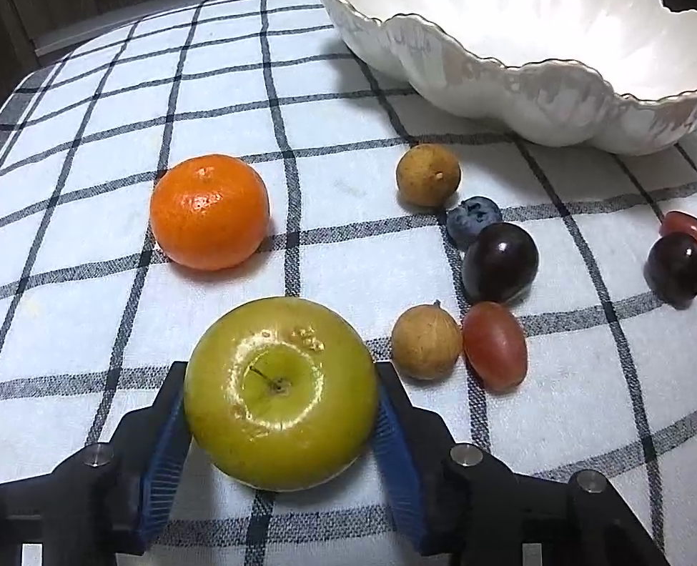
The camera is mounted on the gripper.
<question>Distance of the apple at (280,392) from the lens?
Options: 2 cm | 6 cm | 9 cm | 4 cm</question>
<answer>9 cm</answer>
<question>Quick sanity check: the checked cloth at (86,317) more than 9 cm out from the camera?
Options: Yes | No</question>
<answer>Yes</answer>
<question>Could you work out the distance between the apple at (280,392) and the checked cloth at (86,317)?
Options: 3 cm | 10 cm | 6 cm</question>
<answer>10 cm</answer>
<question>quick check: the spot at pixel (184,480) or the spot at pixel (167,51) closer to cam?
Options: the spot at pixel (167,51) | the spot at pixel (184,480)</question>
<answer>the spot at pixel (184,480)</answer>
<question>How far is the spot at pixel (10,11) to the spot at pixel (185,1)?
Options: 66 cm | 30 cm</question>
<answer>30 cm</answer>
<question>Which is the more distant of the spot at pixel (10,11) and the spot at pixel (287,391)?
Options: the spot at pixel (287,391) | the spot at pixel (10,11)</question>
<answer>the spot at pixel (10,11)</answer>
